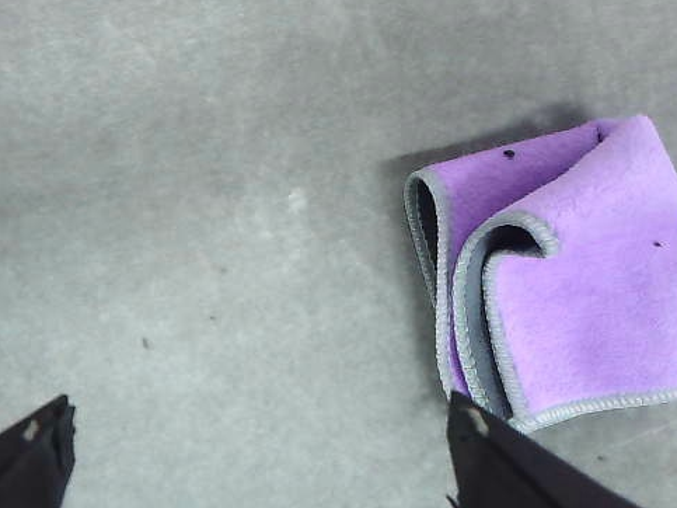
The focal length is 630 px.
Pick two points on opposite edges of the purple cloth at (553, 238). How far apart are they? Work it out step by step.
Real span: about 12.3 cm
Endpoints: (533, 139), (590, 410)
Span in the image = sqrt((590 - 533)^2 + (410 - 139)^2) = 277 px
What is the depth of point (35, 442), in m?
0.10
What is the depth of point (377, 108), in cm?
28.4
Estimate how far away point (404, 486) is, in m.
0.28
